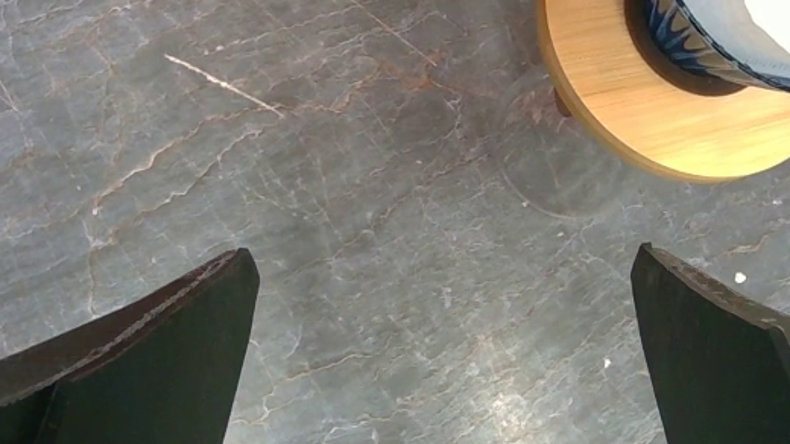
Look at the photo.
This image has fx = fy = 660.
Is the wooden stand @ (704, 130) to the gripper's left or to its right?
With respect to the fingers, the wooden stand @ (704, 130) is located on the right.
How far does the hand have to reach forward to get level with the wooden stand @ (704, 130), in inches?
Counting only the direction the gripper points, the wooden stand @ (704, 130) is ahead of the jaw tips by 3.2 inches.
